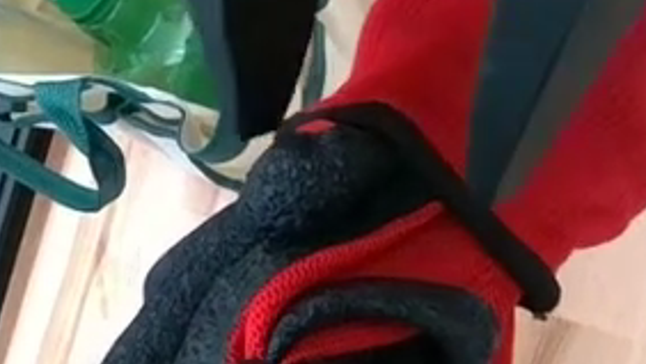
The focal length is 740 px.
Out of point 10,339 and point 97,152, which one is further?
point 10,339

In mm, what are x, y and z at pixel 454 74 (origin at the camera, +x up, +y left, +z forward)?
(18, -22, 135)

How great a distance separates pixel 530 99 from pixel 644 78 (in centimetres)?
5.5

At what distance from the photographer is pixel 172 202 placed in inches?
15.99

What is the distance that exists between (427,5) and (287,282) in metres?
0.06

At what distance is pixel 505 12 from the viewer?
0.298ft

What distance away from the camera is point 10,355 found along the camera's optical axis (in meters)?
0.43

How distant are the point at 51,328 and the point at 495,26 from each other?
39.4cm

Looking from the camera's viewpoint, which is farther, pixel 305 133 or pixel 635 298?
pixel 635 298

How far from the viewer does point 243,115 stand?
120 millimetres

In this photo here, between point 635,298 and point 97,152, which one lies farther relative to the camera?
point 635,298

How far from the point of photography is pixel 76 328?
1.368ft

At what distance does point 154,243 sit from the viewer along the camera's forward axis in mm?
405

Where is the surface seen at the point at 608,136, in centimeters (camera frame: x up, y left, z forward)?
(0.7, -4.7, 13.5)

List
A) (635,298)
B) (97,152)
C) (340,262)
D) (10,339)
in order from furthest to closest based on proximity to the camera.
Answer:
(10,339), (635,298), (97,152), (340,262)

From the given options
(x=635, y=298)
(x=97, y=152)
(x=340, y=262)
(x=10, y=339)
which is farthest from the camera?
(x=10, y=339)

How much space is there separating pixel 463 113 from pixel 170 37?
23.0 centimetres

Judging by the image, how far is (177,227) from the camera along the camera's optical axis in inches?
15.79

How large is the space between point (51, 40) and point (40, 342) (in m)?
0.20

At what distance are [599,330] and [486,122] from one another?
238mm

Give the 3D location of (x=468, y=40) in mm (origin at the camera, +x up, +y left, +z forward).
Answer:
(24, -24, 137)

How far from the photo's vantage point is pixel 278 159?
0.12 m

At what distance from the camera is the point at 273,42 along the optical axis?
121 millimetres
